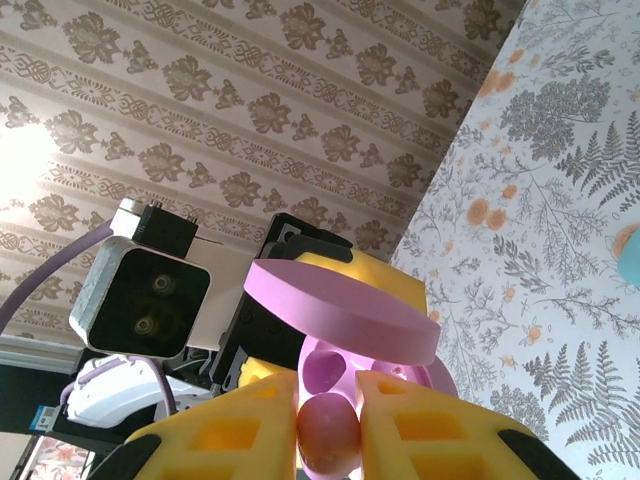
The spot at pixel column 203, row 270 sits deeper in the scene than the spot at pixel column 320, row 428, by 0.086 m.
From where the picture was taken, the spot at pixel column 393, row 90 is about 0.676 m away.
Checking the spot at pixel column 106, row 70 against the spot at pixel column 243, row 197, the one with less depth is the spot at pixel column 106, row 70.
